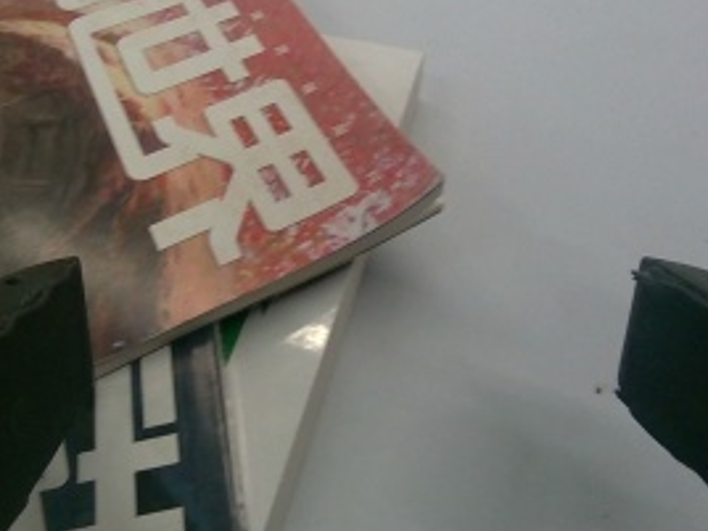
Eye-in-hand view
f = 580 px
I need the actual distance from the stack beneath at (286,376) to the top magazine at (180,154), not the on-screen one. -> about 4.6 cm
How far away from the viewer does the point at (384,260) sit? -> about 14.2 cm
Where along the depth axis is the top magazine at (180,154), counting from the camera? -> about 10.3 cm
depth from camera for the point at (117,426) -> about 9.8 cm
